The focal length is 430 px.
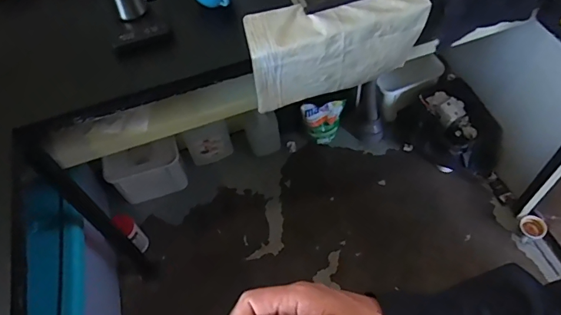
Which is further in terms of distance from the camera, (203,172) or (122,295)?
(203,172)

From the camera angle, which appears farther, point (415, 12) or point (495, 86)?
point (495, 86)

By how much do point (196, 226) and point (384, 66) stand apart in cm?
101.1

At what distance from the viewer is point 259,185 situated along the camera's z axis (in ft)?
6.105

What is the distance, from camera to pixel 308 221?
1.705 meters

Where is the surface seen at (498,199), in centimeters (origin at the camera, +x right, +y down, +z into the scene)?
(85.1, 16.6, 169.3)

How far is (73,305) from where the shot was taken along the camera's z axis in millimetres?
1161

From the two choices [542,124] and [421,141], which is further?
[421,141]

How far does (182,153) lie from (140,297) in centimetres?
60.0

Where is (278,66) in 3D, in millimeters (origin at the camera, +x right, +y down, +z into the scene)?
(-5, -193, 923)

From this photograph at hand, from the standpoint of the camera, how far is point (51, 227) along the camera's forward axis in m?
1.311

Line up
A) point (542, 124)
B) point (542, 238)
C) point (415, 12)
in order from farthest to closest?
point (542, 238), point (542, 124), point (415, 12)

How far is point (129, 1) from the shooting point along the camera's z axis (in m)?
0.899

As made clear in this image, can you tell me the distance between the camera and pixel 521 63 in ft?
4.427

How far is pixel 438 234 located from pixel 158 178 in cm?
109.5

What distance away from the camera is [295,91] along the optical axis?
101.5 cm

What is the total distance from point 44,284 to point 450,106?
1.470m

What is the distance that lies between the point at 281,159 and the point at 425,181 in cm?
60.0

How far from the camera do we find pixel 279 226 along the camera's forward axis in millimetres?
1686

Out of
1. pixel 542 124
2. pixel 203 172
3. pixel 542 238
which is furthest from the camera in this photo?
pixel 203 172

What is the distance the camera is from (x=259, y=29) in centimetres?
90.8

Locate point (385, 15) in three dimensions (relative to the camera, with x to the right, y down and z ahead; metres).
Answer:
(0.223, -0.300, 0.918)

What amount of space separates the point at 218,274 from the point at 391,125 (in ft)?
2.949
